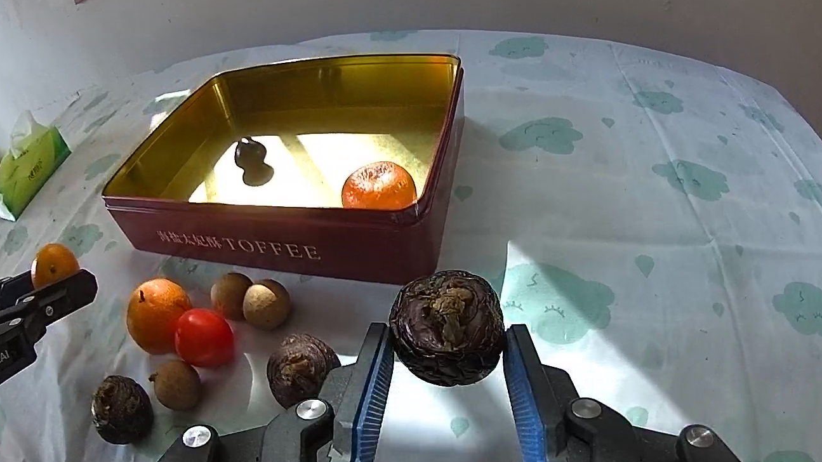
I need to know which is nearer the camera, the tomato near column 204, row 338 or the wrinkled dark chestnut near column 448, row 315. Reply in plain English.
For the tomato near column 204, row 338 versus the wrinkled dark chestnut near column 448, row 315, closer to the camera is the wrinkled dark chestnut.
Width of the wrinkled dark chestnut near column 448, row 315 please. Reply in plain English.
The width across the wrinkled dark chestnut near column 448, row 315 works out to 3.1 cm.
